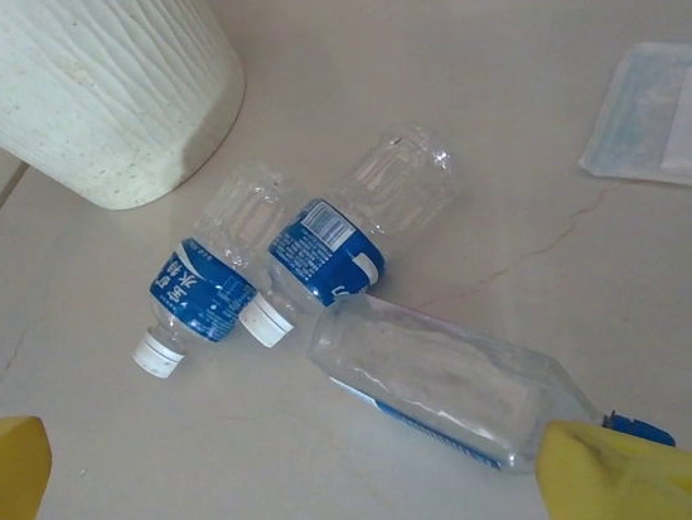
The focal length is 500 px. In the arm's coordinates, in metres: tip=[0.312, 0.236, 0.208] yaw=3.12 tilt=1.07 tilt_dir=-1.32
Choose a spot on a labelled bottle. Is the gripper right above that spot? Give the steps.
Labelled bottle: at (201, 290)
Where the gripper would land: (466, 516)
Error right in the image ≈ -0.134 m
Error up in the image ≈ 0.131 m
Image right, in the arm's axes = (cos(yaw), sin(yaw)) = (cos(3.12), sin(3.12)) = (-1.000, 0.022)
Image up, in the arm's axes = (-sin(yaw), cos(yaw)) = (-0.022, -1.000)
Move = error right × image right + error up × image up = -0.134 × (-1.000, 0.022) + 0.131 × (-0.022, -1.000) = (0.131, -0.134) m
Goal = tip + move = (0.312, 0.236) + (0.131, -0.134) = (0.443, 0.102) m
Length of the move = √(0.131² + (-0.134)²) = 0.187 m
Lined up (within 0.02 m)? 0.187 ≥ 0.02, so no
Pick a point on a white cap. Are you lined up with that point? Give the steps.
White cap: at (259, 317)
Where the gripper would land: (466, 516)
Error right in the image ≈ -0.095 m
Error up in the image ≈ 0.108 m
Image right, in the arm's axes = (cos(yaw), sin(yaw)) = (cos(3.12), sin(3.12)) = (-1.000, 0.022)
Image up, in the arm's axes = (-sin(yaw), cos(yaw)) = (-0.022, -1.000)
Move = error right × image right + error up × image up = -0.095 × (-1.000, 0.022) + 0.108 × (-0.022, -1.000) = (0.093, -0.110) m
Goal = tip + move = (0.312, 0.236) + (0.093, -0.110) = (0.405, 0.126) m
Length of the move = √(0.093² + (-0.110)²) = 0.144 m
Lined up (within 0.02 m)? 0.144 ≥ 0.02, so no
